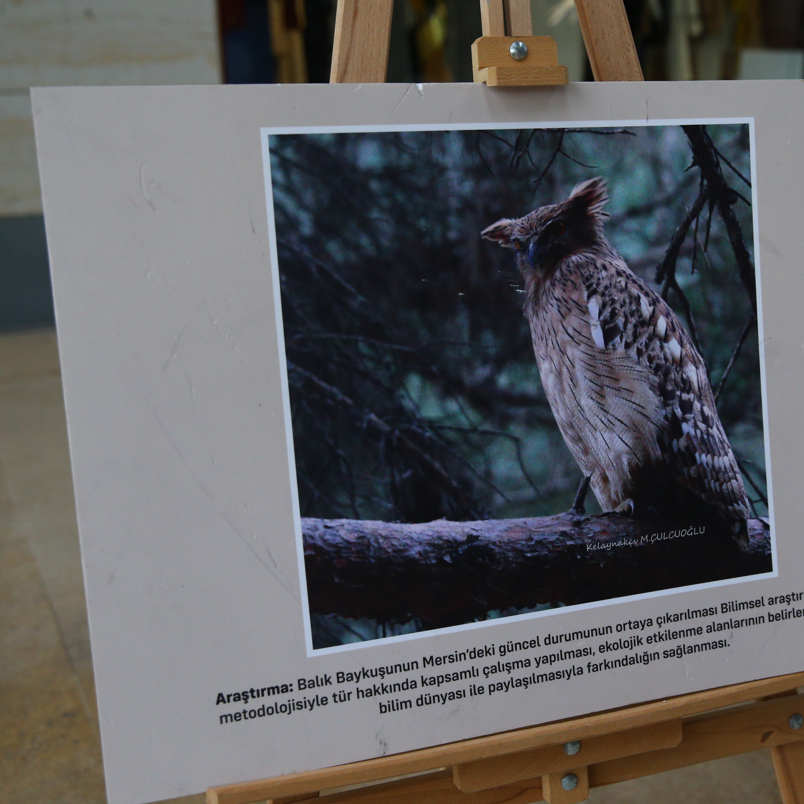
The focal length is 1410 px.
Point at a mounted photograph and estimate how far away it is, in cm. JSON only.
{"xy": [519, 369], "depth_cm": 111.6}
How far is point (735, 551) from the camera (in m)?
1.17
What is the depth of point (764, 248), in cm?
117.7
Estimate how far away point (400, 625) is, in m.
1.07
